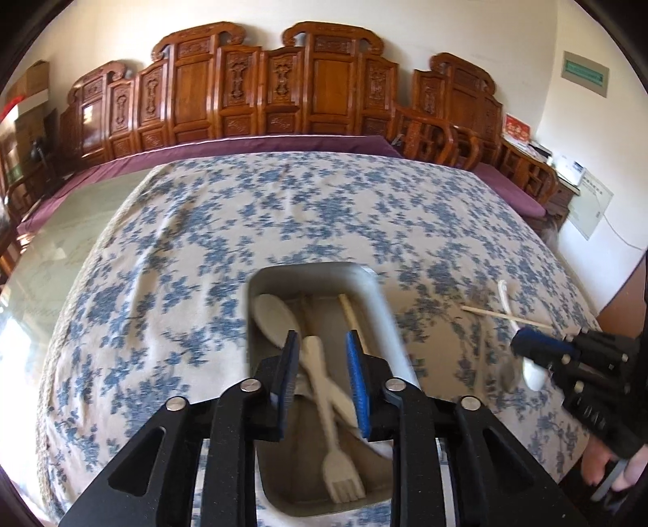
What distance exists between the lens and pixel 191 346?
221 millimetres

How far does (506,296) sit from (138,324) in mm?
501

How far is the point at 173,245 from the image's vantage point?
31.6 centimetres

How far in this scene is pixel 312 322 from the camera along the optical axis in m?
0.256

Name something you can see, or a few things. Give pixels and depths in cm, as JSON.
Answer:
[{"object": "cream fork", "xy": [324, 410], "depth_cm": 18.5}, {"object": "floral tablecloth", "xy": [304, 211], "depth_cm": 39.9}, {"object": "grey metal tray", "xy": [377, 300], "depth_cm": 23.3}, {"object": "cream spoon", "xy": [276, 320], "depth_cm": 23.5}]

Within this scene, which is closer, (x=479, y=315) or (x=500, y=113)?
(x=479, y=315)

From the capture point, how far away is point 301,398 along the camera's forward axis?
0.201m

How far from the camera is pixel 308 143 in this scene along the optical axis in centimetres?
97.5

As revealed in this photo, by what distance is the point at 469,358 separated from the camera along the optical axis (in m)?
0.239

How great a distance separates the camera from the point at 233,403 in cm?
6.9

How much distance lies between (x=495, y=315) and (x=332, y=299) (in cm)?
22.9

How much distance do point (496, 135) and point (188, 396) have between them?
191.8 centimetres

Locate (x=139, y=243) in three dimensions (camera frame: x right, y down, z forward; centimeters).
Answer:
(-29.0, -5.0, 31.1)

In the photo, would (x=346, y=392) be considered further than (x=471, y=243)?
No

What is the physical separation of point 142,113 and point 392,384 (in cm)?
154.6

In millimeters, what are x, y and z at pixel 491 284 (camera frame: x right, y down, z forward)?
(262, 13, 326)

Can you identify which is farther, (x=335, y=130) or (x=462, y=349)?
(x=335, y=130)

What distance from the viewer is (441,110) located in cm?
108.4
